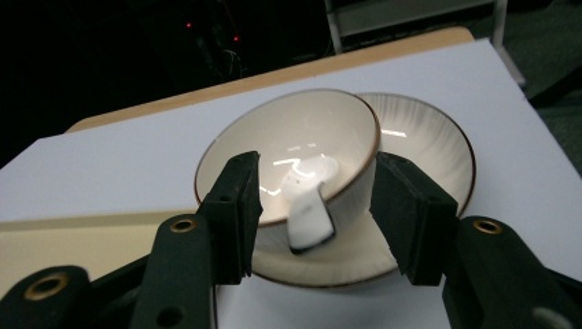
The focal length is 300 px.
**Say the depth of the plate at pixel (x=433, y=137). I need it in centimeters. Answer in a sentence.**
The plate at pixel (x=433, y=137) is at a depth of 21.5 centimeters.

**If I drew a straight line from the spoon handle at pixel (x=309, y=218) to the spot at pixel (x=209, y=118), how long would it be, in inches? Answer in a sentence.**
From the spoon handle at pixel (x=309, y=218) to the spot at pixel (x=209, y=118) it is 13.0 inches.

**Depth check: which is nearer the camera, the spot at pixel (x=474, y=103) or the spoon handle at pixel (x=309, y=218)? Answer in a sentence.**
Comparing the spot at pixel (x=474, y=103) and the spoon handle at pixel (x=309, y=218), the smaller distance from the camera belongs to the spoon handle at pixel (x=309, y=218).

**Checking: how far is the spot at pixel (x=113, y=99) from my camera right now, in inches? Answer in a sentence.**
Looking through the camera, the spot at pixel (x=113, y=99) is about 54.3 inches away.

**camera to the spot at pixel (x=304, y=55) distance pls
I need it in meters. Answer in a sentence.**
In camera coordinates, the spot at pixel (x=304, y=55) has a depth of 1.774 meters.

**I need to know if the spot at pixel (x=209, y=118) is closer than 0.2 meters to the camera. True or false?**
false

